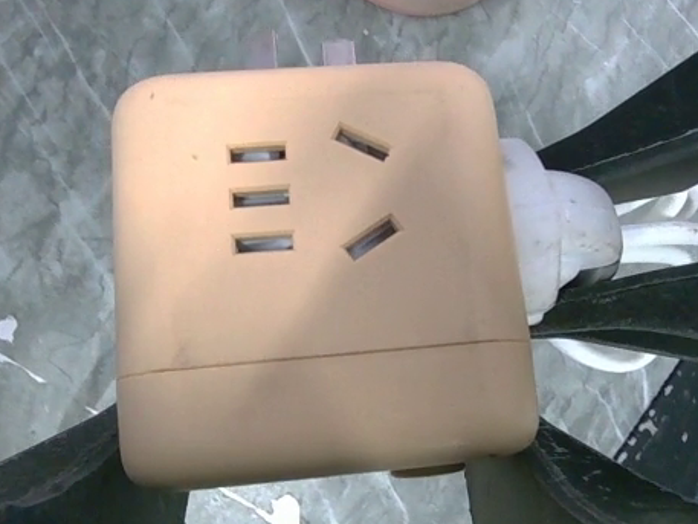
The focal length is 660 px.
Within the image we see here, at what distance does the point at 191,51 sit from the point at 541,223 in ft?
0.555

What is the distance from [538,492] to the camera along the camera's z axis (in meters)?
0.083

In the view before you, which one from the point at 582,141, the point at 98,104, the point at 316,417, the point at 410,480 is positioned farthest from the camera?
the point at 410,480

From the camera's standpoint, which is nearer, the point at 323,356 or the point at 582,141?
the point at 323,356

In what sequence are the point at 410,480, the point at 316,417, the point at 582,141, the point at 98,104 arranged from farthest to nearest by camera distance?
the point at 410,480 → the point at 98,104 → the point at 582,141 → the point at 316,417

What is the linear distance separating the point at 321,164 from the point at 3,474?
0.058 meters

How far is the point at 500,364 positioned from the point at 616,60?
252 millimetres

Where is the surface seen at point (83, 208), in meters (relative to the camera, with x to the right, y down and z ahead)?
(-0.090, -0.018, 0.227)

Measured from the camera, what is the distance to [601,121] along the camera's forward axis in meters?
0.123

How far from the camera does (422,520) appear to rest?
0.931ft

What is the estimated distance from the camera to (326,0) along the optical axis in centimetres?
24.8

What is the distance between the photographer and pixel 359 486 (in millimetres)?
272

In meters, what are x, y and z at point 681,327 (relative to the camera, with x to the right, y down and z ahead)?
(0.058, 0.011, 0.112)

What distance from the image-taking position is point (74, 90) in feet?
0.732

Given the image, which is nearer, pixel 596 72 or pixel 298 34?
pixel 298 34

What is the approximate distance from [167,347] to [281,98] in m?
0.038

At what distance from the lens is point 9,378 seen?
0.734 ft

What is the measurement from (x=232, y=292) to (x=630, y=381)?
0.281m

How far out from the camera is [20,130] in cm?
21.9

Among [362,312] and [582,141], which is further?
[582,141]

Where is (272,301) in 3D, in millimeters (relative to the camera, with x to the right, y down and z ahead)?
(-10, 5, 85)

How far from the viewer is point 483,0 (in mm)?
270

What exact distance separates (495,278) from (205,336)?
39 millimetres
